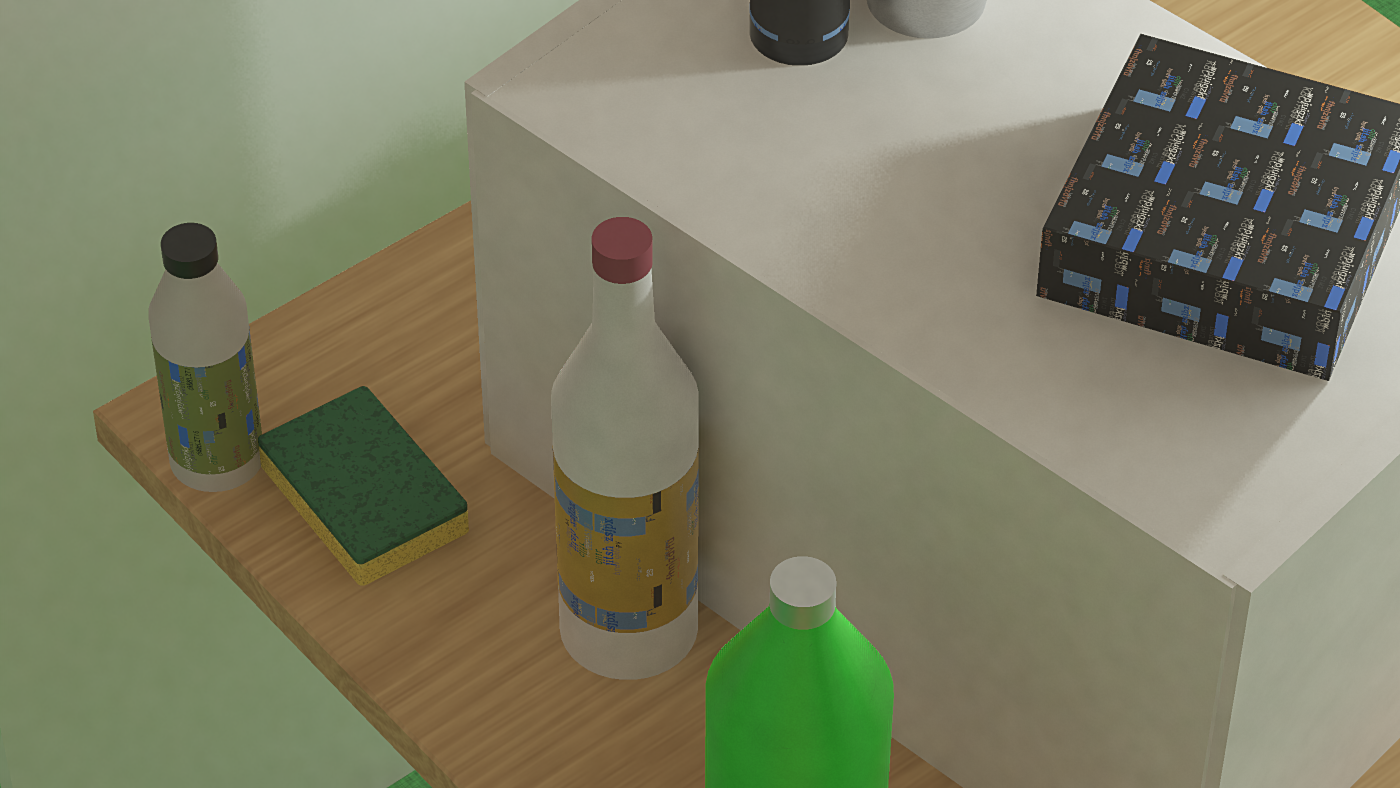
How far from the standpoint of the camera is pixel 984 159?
2.007 metres

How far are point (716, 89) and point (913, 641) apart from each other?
0.304m

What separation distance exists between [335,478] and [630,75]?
310mm

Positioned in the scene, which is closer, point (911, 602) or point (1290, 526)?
point (1290, 526)

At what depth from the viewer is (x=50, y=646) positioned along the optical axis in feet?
8.895

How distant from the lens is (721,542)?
83.43 inches

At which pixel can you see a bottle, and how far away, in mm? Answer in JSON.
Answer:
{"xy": [626, 475], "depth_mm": 2012}

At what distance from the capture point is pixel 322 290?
2.334 m

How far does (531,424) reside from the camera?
2193 millimetres

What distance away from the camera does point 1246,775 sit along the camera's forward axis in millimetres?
1943

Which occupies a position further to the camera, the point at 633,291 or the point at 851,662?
the point at 633,291

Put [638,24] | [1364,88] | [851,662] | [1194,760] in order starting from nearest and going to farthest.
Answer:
[851,662], [1194,760], [638,24], [1364,88]

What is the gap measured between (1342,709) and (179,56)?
0.868 meters

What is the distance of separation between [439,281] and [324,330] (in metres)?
0.077

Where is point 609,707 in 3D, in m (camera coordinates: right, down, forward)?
(-0.049, 0.169, 2.122)

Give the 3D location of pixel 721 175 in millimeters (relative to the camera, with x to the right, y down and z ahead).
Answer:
(11, -111, 1999)

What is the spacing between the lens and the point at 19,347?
250.7 centimetres

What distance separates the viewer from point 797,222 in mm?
1976
